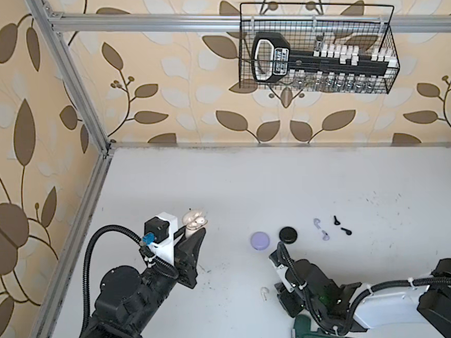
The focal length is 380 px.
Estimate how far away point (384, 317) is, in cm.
59.4
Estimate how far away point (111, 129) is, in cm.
123.3
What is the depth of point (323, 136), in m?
1.233
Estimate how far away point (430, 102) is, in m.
1.127
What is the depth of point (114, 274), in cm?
54.9
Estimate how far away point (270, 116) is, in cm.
117.2
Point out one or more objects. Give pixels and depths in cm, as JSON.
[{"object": "purple round charging case", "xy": [259, 240], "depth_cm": 99.5}, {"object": "black socket set holder", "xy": [274, 59], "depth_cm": 85.1}]
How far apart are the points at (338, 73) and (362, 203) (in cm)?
39.0
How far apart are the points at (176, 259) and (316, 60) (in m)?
0.521
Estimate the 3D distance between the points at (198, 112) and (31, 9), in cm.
47.9
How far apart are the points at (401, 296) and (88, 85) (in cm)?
99.0
